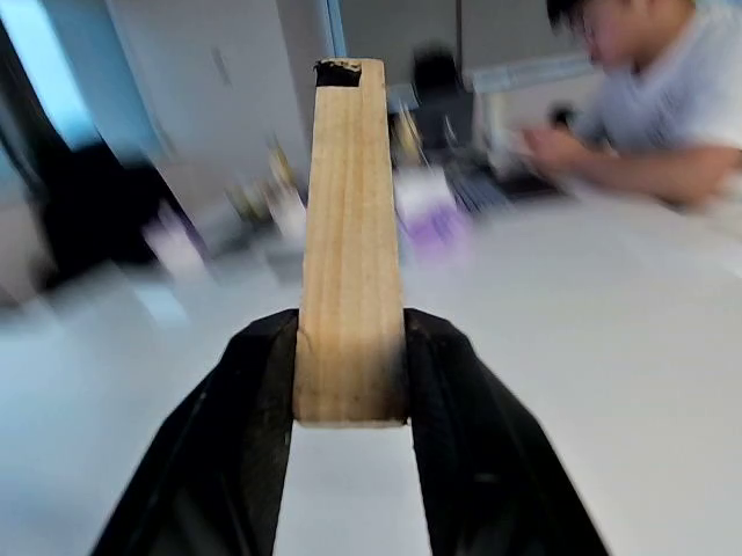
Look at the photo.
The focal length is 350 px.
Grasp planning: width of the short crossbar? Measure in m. 0.028
